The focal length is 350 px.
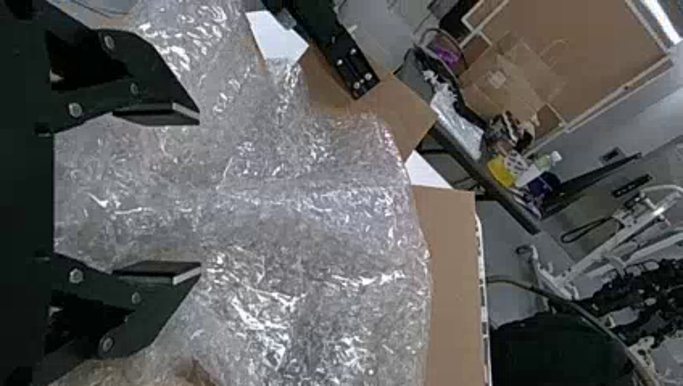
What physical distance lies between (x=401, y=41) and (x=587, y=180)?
2.69 meters

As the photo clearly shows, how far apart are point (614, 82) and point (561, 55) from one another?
51.3 centimetres

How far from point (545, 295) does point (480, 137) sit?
617 mm

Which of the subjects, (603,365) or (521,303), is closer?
(603,365)

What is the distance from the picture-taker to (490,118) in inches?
64.55

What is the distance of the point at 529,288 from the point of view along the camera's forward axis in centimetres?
123.8

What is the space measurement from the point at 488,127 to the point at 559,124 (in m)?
2.04

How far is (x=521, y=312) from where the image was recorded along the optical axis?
2.51 metres

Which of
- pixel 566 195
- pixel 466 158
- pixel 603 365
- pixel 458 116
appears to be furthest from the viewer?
pixel 566 195

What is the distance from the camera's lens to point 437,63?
148.9cm

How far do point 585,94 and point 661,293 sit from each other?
1.67 metres

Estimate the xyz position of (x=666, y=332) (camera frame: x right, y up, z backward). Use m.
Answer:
(2.145, -0.949, -2.341)

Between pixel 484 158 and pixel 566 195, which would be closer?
pixel 484 158

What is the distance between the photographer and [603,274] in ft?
11.96

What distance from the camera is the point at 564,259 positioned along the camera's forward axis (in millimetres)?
3910

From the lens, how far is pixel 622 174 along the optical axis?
3779mm

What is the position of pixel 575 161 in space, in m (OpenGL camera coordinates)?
(2.956, 0.385, -4.486)

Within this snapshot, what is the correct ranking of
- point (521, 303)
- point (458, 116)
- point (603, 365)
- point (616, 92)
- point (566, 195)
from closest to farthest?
point (603, 365) → point (458, 116) → point (521, 303) → point (616, 92) → point (566, 195)

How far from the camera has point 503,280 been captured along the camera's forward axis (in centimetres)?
122.1

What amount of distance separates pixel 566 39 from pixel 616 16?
1.112 feet

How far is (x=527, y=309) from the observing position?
261.0 cm

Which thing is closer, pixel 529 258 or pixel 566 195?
pixel 529 258

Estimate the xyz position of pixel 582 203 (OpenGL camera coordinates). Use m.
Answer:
(2.756, -0.142, -4.066)
